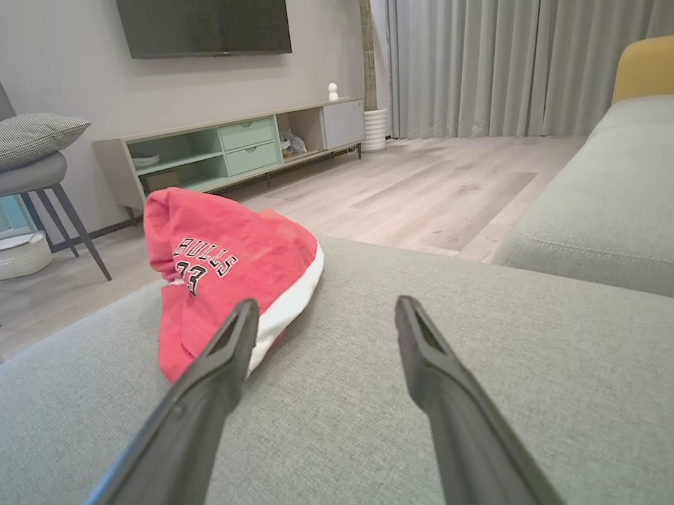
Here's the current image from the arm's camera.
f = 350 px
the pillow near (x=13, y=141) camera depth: 3.5 feet
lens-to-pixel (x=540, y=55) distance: 9.7 feet
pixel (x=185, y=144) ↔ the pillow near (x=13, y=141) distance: 3.9 feet
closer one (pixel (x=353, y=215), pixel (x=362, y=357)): pixel (x=362, y=357)
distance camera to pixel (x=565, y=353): 0.8 feet
